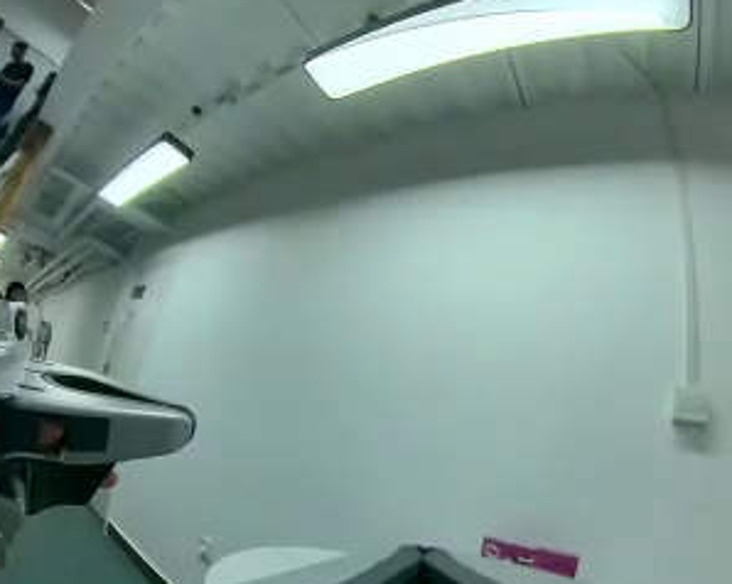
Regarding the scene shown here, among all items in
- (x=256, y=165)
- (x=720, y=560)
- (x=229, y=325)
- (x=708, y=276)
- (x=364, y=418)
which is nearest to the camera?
(x=720, y=560)

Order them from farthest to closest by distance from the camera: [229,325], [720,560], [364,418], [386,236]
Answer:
[229,325], [386,236], [364,418], [720,560]

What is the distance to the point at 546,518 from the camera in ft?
2.465

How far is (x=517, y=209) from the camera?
1.242m

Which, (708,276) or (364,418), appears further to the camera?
(364,418)

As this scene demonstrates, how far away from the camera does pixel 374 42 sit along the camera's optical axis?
110.5cm

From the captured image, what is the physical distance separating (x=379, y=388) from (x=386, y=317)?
26.5 cm

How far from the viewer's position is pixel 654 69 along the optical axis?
1.100 metres

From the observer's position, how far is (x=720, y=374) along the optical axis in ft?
2.190

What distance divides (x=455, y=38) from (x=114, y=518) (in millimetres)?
3072

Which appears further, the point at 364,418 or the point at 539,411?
the point at 364,418

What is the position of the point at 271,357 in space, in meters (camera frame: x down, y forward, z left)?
(0.278, 1.624, 0.422)

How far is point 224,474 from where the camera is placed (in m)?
1.499

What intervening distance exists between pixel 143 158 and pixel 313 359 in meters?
1.566

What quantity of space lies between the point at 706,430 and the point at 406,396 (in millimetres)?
870

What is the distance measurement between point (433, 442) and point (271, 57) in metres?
1.898

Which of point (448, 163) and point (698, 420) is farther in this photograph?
point (448, 163)

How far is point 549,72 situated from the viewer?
132.1 centimetres

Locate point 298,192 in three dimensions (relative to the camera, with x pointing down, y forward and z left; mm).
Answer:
(-553, 2097, 374)

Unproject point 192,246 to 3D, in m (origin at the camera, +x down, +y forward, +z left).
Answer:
(-0.352, 2.645, 1.236)

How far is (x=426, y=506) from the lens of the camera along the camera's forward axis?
94.7cm

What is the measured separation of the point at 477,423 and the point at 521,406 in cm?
13.9

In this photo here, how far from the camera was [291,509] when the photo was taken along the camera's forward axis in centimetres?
121.6
